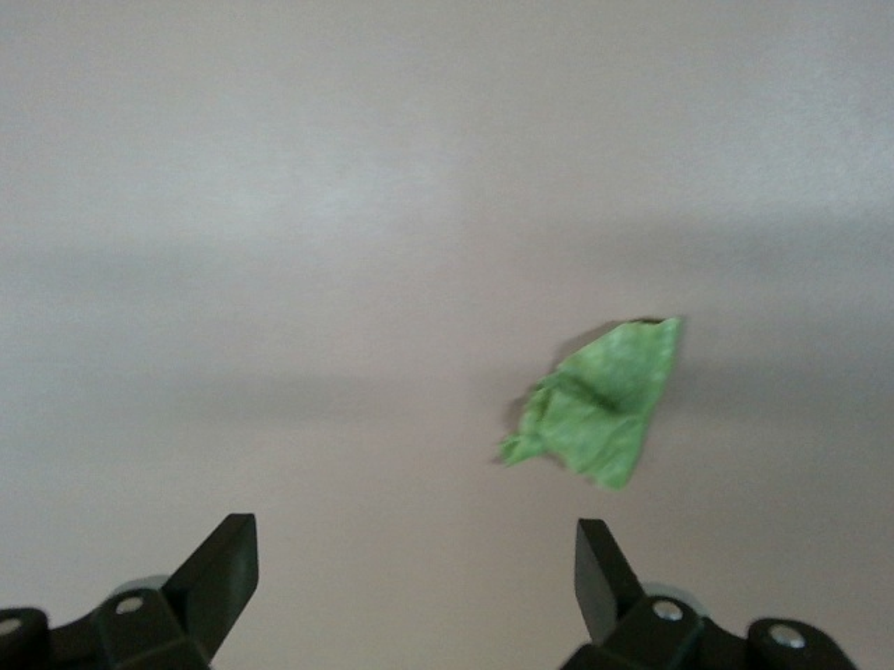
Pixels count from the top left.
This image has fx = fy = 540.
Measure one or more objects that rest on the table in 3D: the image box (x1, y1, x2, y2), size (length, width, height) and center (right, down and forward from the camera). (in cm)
- green cloth: [501, 318, 682, 489], [11.8, 8.1, 1.9], [9.0, 3.8, 34.1] cm

